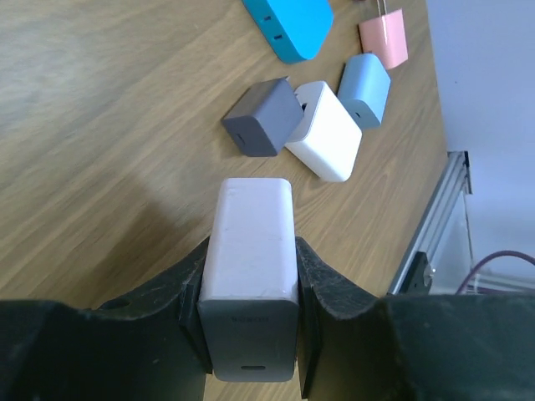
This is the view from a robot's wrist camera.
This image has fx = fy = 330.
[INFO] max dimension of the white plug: 7.3 cm
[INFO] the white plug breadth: 2.7 cm
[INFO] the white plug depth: 10.3 cm
